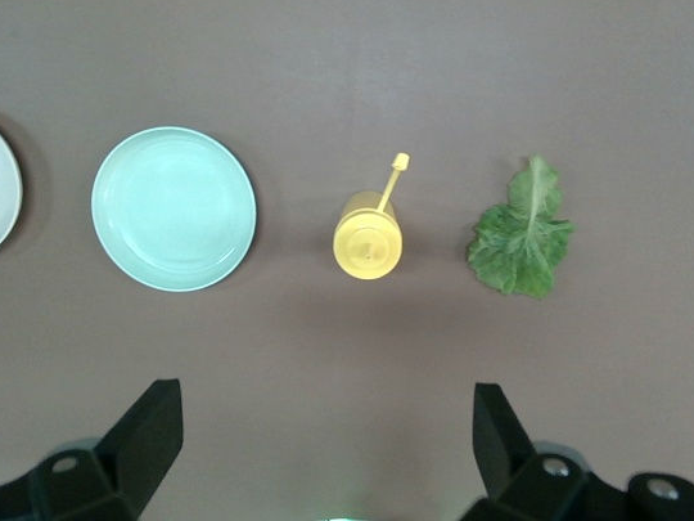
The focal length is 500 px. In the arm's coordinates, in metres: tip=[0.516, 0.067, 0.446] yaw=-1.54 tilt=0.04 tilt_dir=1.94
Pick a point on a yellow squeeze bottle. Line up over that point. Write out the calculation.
Yellow squeeze bottle: pixel (366, 234)
Spot straight below the gripper: (362, 241)
Gap right in the picture ~ 0.005 m
Gap up in the picture ~ 0.006 m
Picture right, in the arm's axes = (cos(yaw), sin(yaw)) = (cos(-1.54), sin(-1.54)) = (0.031, -1.000)
Picture up, in the arm's axes = (-sin(yaw), cos(yaw)) = (1.000, 0.031)
Move = gap right * picture right + gap up * picture up = 0.005 * (0.031, -1.000) + 0.006 * (1.000, 0.031) = (0.006, -0.005) m
Goal = tip + move = (0.516, 0.067) + (0.006, -0.005) = (0.522, 0.062) m
Length of the move = sqrt(0.006**2 + (-0.005)**2) = 0.008 m
Lined up before the move (within 0.02 m)? 0.008 < 0.02, so yes
